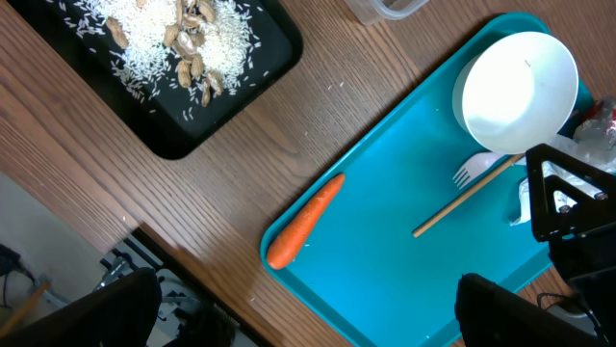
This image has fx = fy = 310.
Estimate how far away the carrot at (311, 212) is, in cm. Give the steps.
Real size ≈ 13.4 cm
Edge pixels: (271, 266), (341, 173)
Size in the image = √((341 - 271)² + (266 - 173)²) = 116 px
Depth = focal length × real size / size in the image = 310 × 13.4 / 116 = 35.8 cm
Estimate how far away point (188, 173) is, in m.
0.355
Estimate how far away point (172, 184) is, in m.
0.357
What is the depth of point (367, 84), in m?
0.344
